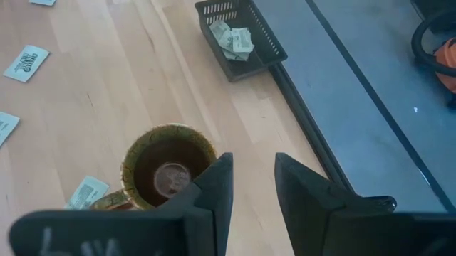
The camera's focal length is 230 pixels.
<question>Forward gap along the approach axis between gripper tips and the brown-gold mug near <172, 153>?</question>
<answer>About 18.3 centimetres, forward only.</answer>
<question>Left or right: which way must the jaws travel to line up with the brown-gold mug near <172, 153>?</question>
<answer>Left.</answer>
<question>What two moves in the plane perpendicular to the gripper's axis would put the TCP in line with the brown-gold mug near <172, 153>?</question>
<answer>It's 8.5 centimetres to the left and 9.0 centimetres down.</answer>
